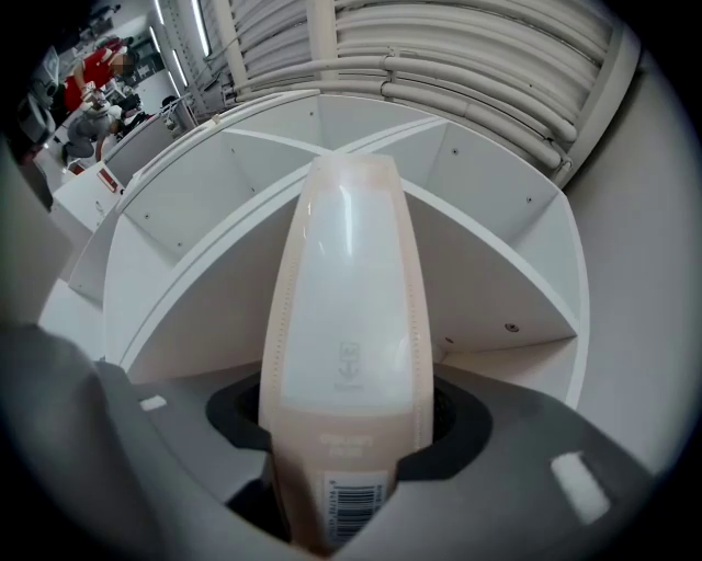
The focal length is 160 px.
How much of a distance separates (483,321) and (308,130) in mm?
669

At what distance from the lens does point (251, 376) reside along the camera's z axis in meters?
0.060

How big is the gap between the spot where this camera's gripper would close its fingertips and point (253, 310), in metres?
0.110

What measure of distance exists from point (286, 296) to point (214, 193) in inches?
19.99

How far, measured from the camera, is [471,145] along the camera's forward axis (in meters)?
0.230

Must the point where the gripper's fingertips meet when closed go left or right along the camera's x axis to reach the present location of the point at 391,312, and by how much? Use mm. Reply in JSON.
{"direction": "right", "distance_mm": 23}

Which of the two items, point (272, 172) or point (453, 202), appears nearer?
point (272, 172)

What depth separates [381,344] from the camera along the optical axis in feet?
0.188

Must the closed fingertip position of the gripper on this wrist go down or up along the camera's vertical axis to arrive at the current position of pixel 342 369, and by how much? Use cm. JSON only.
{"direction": "up", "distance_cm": 2.0}

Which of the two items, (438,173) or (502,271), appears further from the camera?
(438,173)

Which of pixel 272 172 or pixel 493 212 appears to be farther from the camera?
pixel 493 212

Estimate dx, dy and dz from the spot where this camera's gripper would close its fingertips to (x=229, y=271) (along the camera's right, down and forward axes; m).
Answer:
(-0.083, -0.058, 0.002)

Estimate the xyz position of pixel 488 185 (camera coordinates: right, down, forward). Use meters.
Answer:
(0.293, -0.195, 0.262)

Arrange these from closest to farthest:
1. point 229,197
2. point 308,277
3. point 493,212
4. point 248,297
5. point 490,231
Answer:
point 308,277, point 248,297, point 493,212, point 490,231, point 229,197

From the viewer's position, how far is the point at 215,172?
12.53 inches

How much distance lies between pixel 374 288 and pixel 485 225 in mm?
434

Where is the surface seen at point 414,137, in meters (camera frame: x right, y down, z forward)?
(0.089, -0.194, 0.180)

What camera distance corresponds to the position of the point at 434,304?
19.7 centimetres

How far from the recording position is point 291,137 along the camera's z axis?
41.2 cm

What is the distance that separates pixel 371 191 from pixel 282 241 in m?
0.085

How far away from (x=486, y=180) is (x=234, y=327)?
0.491 m

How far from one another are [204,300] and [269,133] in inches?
20.18

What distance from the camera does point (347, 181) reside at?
9.4cm

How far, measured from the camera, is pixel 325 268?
0.070 metres

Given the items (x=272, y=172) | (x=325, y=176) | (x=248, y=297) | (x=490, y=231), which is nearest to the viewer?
(x=325, y=176)

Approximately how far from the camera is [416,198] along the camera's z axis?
11.5 centimetres

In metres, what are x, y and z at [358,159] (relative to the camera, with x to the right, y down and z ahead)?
(0.006, -0.083, 0.102)
